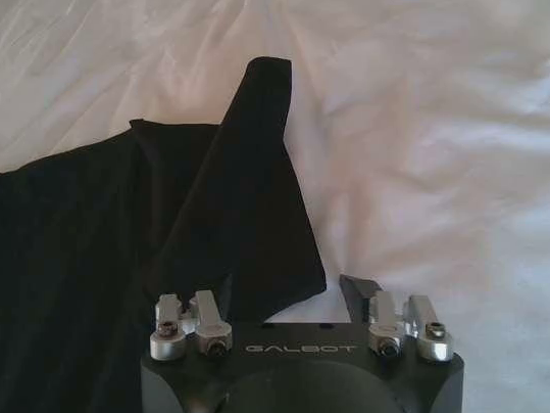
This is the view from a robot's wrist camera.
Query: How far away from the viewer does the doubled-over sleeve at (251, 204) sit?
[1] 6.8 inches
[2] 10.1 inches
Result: 2
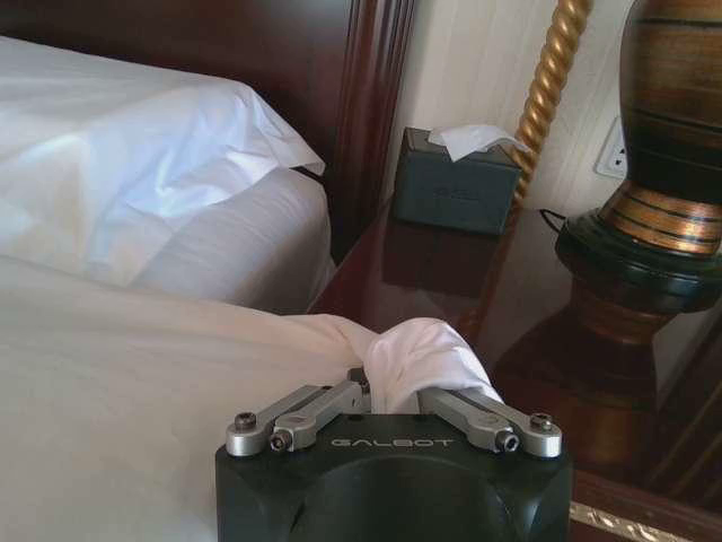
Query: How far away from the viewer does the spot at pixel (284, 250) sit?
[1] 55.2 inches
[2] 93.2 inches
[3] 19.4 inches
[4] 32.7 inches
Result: 3
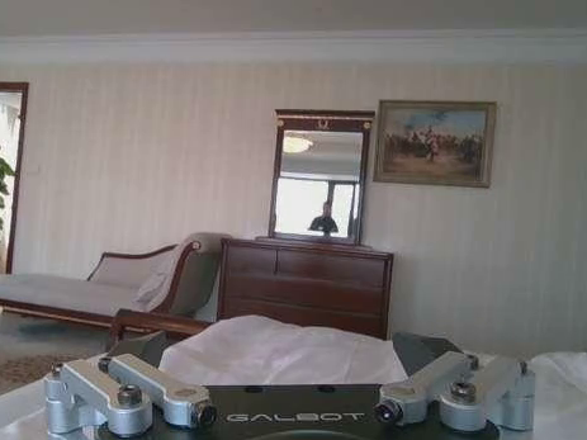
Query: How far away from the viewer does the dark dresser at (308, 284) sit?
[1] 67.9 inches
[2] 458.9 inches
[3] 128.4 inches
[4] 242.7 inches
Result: 3
